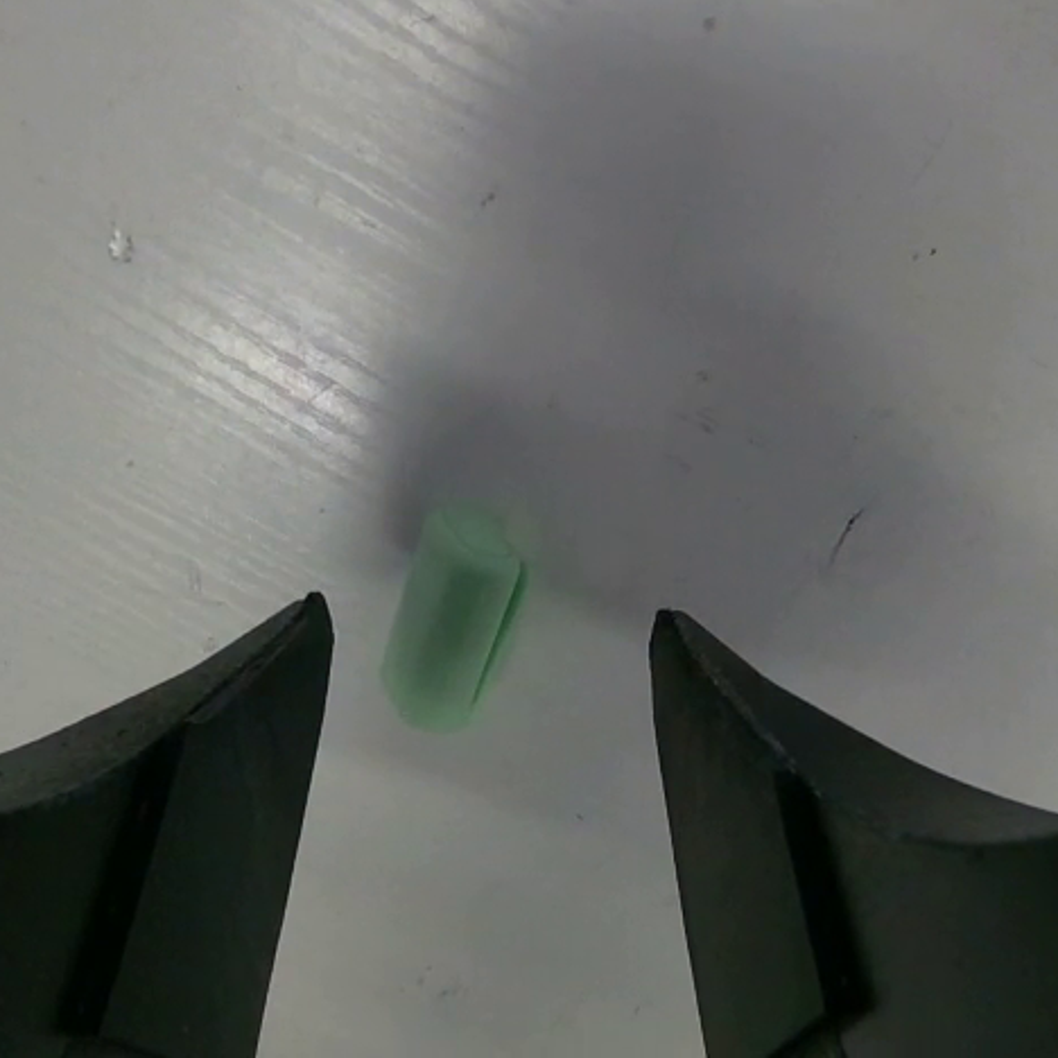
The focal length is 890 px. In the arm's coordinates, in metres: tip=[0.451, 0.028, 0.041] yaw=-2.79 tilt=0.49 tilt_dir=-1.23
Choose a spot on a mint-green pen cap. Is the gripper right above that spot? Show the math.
Mint-green pen cap: pixel (466, 577)
Where the gripper would land: (495, 567)
Error right in the picture ≈ -0.005 m
Error up in the picture ≈ -0.002 m
Picture right, in the arm's axes = (cos(yaw), sin(yaw)) = (cos(-2.79), sin(-2.79)) = (-0.939, -0.344)
Picture up, in the arm's axes = (-sin(yaw), cos(yaw)) = (0.344, -0.939)
Move = error right * picture right + error up * picture up = -0.005 * (-0.939, -0.344) + (-0.002) * (0.344, -0.939) = (0.004, 0.004) m
New position = tip + move = (0.451, 0.028) + (0.004, 0.004) = (0.455, 0.032) m
Distance to move = sqrt(0.004^2 + 0.004^2) = 0.006 m
Lined up (within 0.02 m)? 0.006 < 0.02, so yes
